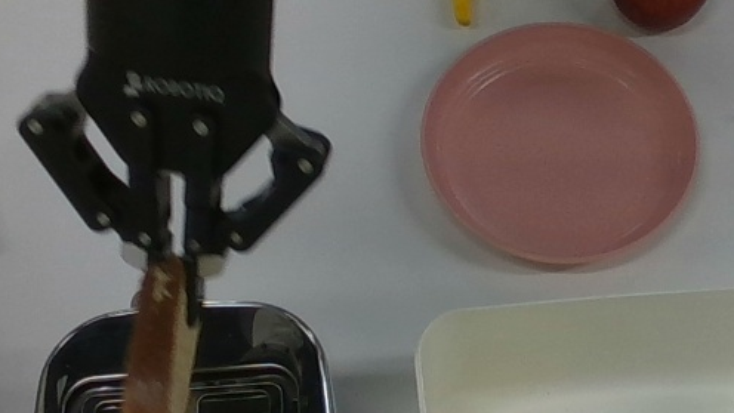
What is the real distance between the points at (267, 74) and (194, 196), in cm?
6.1
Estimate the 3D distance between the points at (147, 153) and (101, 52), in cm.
5.0
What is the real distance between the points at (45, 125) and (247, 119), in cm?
8.6
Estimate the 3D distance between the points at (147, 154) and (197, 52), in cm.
6.1
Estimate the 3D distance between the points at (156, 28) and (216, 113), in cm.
5.3
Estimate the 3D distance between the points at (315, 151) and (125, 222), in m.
0.093
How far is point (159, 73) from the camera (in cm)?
51.4
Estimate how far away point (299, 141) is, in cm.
56.0
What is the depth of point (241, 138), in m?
0.554
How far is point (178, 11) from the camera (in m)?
0.503
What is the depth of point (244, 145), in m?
0.556
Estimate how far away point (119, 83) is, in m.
0.544
